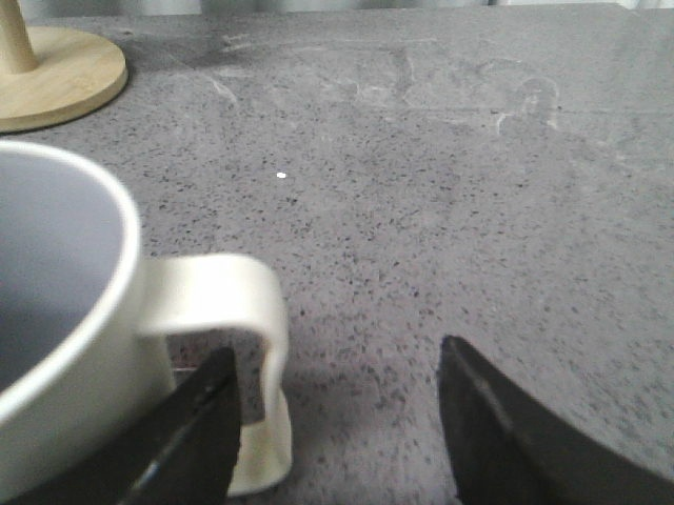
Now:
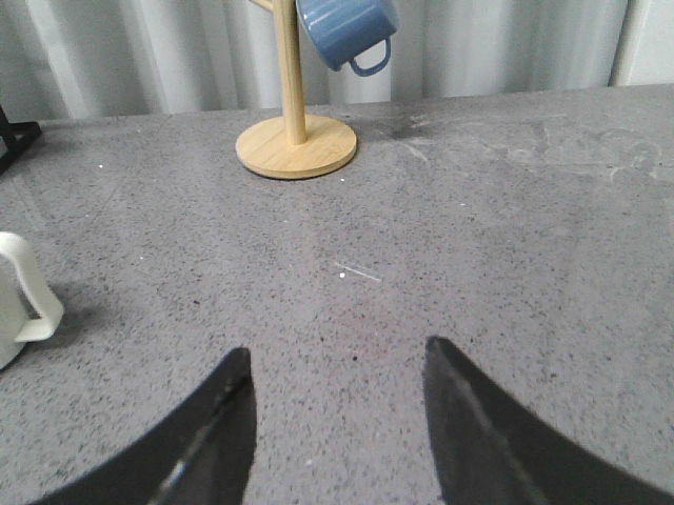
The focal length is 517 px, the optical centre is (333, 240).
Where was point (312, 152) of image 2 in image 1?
[40, 85]
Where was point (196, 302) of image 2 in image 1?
out of view
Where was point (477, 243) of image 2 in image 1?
[297, 247]
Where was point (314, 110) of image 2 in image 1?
[78, 23]
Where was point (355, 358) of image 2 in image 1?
out of view
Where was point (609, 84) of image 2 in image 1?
[488, 4]
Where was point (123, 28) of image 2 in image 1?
out of view
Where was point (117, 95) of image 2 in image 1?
out of view
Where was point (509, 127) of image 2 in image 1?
[361, 55]
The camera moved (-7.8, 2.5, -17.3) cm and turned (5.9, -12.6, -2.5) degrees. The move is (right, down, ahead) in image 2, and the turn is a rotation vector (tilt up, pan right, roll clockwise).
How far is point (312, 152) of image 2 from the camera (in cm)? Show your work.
Same point in image 1: (40, 85)
Lens distortion: small
Corrected for the turn = (40, 85) rotated by (-5.9, 12.6, 2.5) degrees = (186, 144)
Parallax in x = 186 − 312 = -126 px
Pixels from centre = 186 − 333 = -147 px
Depth = (focal length × move right − pixels from centre × move ahead) ÷ parallax = (517 × (-7.8) − (-147) × (-17.3)) ÷ (-126) = (-4032.6 − 2543.1) ÷ (-126) = -6575.7 ÷ (-126) = 52.2 cm
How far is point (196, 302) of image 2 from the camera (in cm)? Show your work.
Same point in image 1: out of view, so can't triangulate
Depth ≈ 36.9 cm
